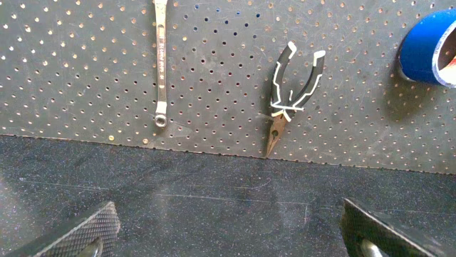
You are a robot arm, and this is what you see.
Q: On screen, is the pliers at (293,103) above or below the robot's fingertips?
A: above
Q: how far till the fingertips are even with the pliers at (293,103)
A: ~22.6 centimetres
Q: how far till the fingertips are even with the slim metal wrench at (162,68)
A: ~23.9 centimetres
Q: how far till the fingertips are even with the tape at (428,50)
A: ~23.6 centimetres
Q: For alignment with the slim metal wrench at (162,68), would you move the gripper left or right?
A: left
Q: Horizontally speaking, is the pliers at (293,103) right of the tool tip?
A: yes
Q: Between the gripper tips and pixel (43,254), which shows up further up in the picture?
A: the gripper tips
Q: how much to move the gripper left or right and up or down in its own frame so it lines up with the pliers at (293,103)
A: right: 7.9 centimetres, then down: 3.2 centimetres
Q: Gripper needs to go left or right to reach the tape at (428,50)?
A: right
